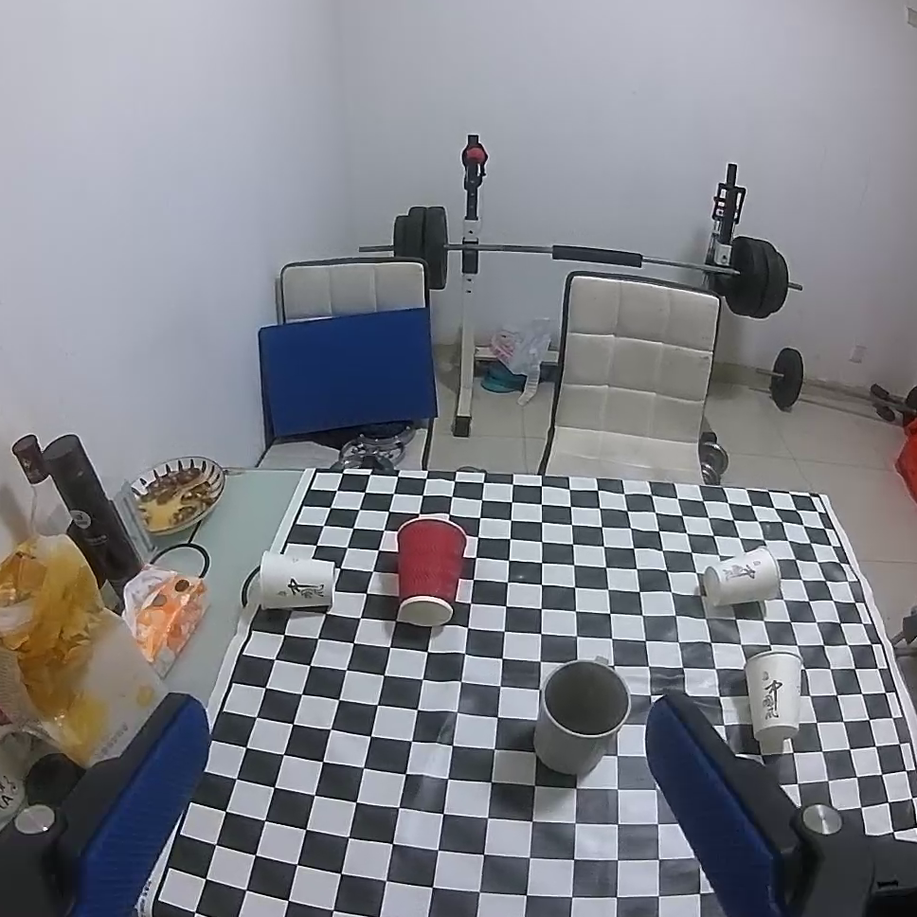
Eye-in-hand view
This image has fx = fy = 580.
Estimate the actual length of the upright red cup at (x=431, y=569). I need it in mm. No need to be exact. Answer: 134 mm
Tell me the width of the upright red cup at (x=431, y=569) in the real world. I need it in mm. No need to be exact. Answer: 79 mm
Estimate the distance between the camera and the upright red cup at (x=431, y=569). I need it in mm. No need to be exact. Answer: 687 mm
Please report the distance between the lens and the snack bag at (x=43, y=648). I need it in mm. No need to be exact. Answer: 437 mm
dist the checkered table at (x=422, y=800) to the bowl at (x=180, y=495) (mm)? No need to be exact. Answer: 614 mm
How far apart, point to point, are the snack bag at (x=43, y=648) and the upright white paper cup at (x=774, y=697) (mm)? No need to be exact. Answer: 741 mm
